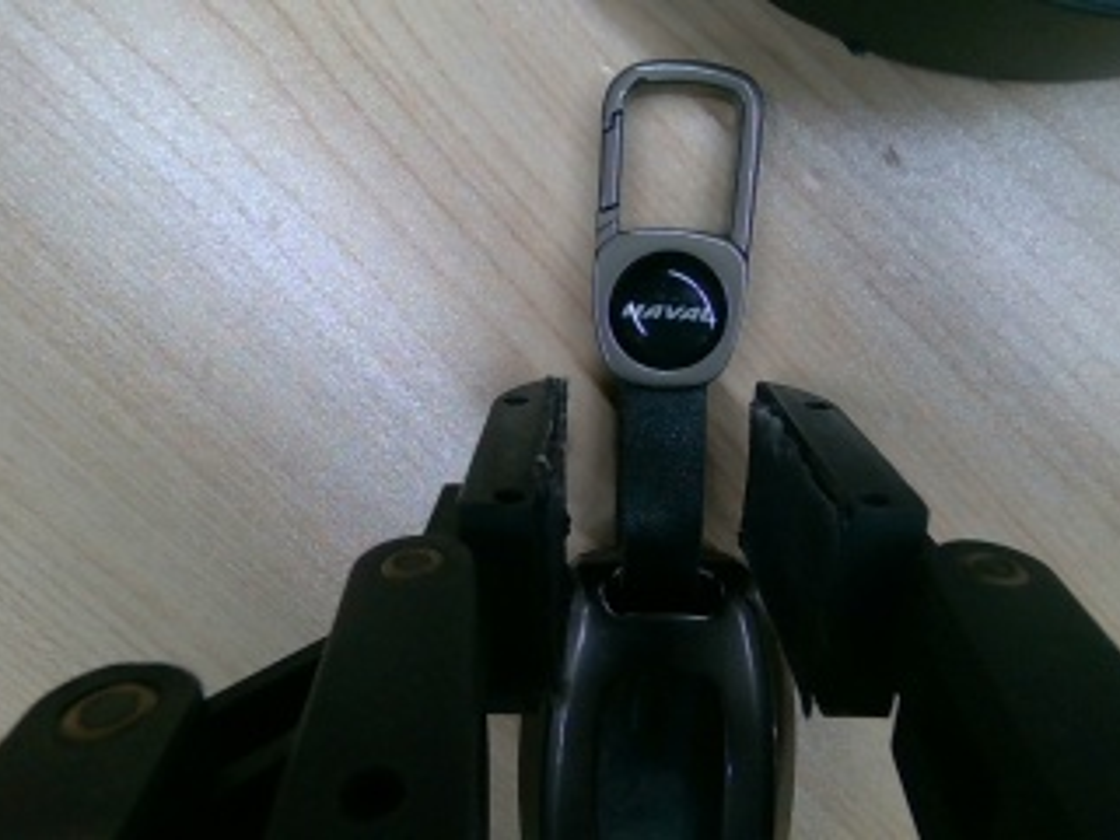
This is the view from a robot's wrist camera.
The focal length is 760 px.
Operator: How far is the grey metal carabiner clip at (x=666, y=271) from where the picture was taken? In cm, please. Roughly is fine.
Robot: 9cm.
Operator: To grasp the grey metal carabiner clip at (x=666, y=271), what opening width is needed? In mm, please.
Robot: 21mm.
